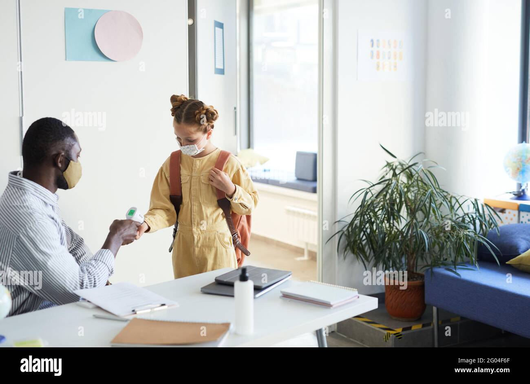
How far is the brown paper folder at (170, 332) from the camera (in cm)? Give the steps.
Edges: (119, 332), (226, 333)
Actual size: about 31.7 cm
Size in the image = sqrt((226 - 119)^2 + (333 - 332)^2) = 107 px
Focal length: about 570 px
Distance from the camera = focal length * actual size / size in the image = 570 * 31.7 / 107 = 168.9 cm
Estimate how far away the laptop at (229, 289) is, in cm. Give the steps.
Edges: (201, 288), (285, 281)
Actual size: about 31.6 cm
Size in the image = sqrt((285 - 201)^2 + (288 - 281)^2) = 84 px
Distance from the camera = focal length * actual size / size in the image = 570 * 31.6 / 84 = 214.4 cm
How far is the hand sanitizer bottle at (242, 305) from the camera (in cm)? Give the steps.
Edges: (244, 267), (244, 335)
Actual size: about 20.4 cm
Size in the image = 335 - 267 = 68 px
Distance from the camera = focal length * actual size / size in the image = 570 * 20.4 / 68 = 171.0 cm
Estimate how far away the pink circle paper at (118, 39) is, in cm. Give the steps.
Edges: (118, 10), (118, 61)
Actual size: about 30.8 cm
Size in the image = 61 - 10 = 51 px
Distance from the camera = focal length * actual size / size in the image = 570 * 30.8 / 51 = 344.2 cm
